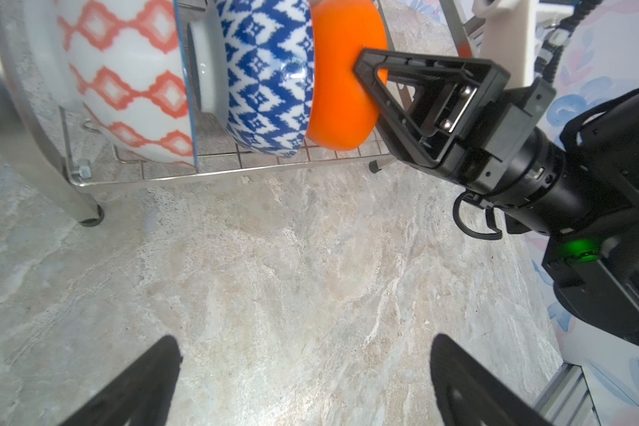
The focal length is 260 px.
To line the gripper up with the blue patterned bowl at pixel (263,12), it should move 0.8 inches left and 4.2 inches up.
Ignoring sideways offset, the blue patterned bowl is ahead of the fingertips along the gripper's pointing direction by 3.6 inches.
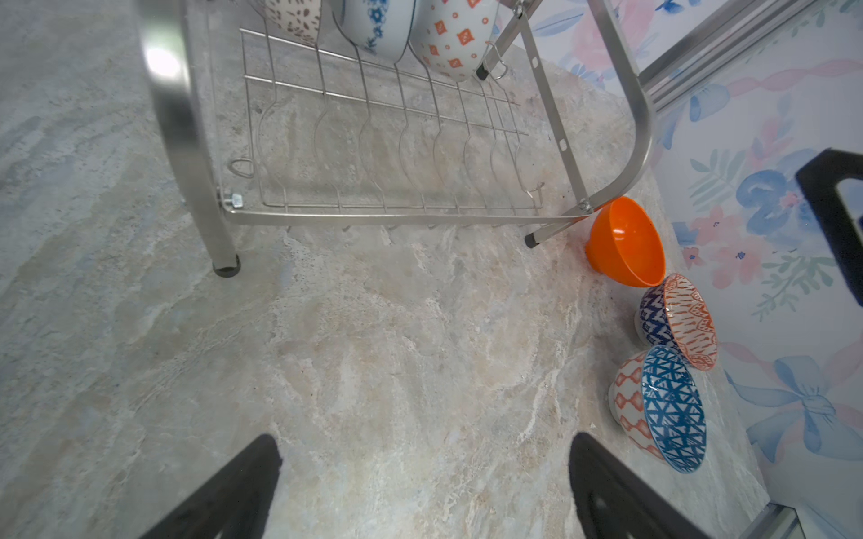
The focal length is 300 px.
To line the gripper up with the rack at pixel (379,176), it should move 1.7 inches left and 1.4 inches up.
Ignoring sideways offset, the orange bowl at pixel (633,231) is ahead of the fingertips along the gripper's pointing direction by 13.0 inches.
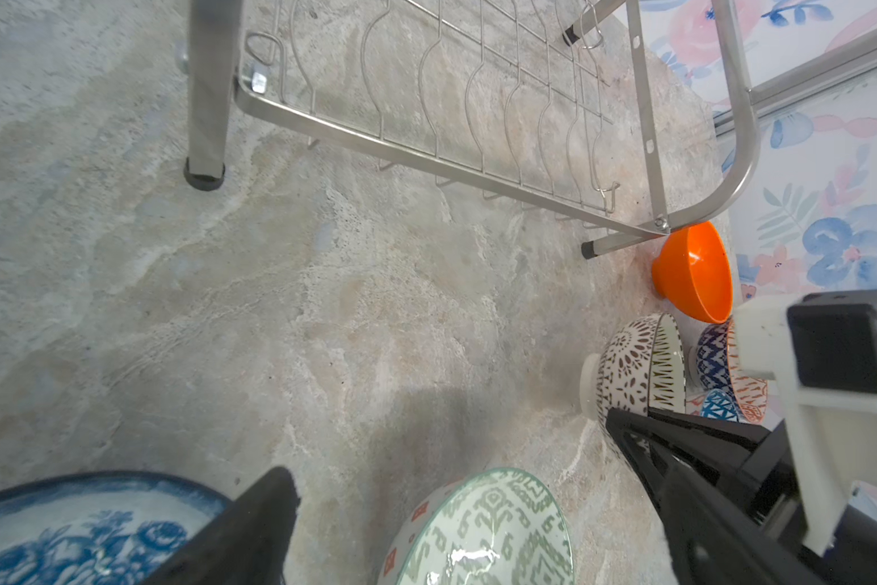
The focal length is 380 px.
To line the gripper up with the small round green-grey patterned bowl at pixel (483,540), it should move 0.1 inches right and 4.7 inches down.
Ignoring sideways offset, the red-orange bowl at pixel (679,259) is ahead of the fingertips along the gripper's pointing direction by 11.8 inches.
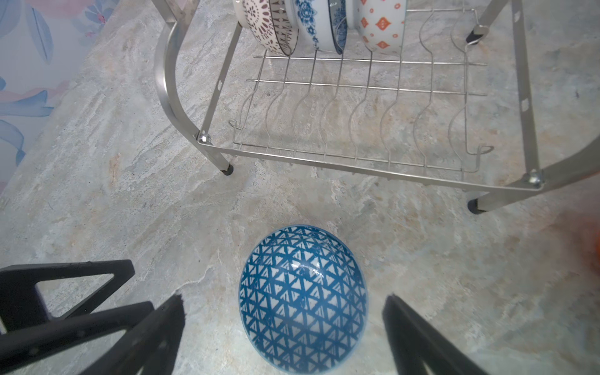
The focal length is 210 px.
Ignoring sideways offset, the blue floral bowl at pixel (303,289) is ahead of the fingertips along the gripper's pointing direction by 2.4 inches.
